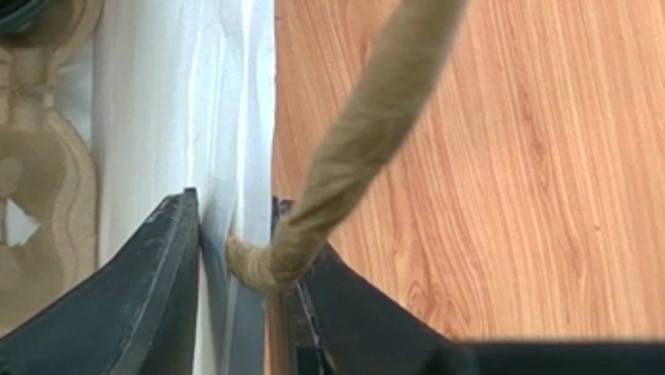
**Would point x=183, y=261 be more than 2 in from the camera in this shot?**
Yes.

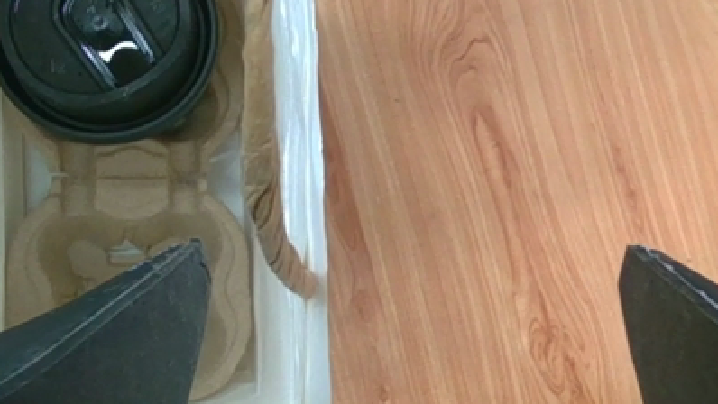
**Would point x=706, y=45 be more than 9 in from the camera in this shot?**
Yes.

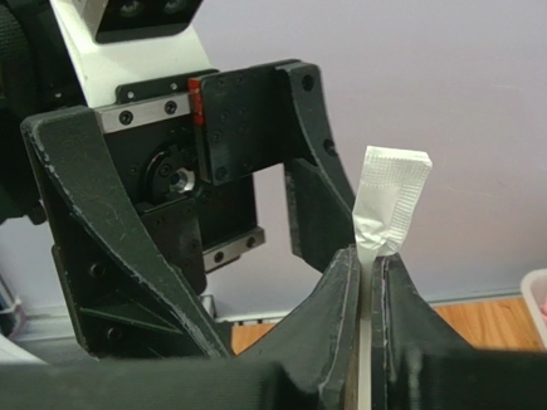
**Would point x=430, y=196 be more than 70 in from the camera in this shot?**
No.

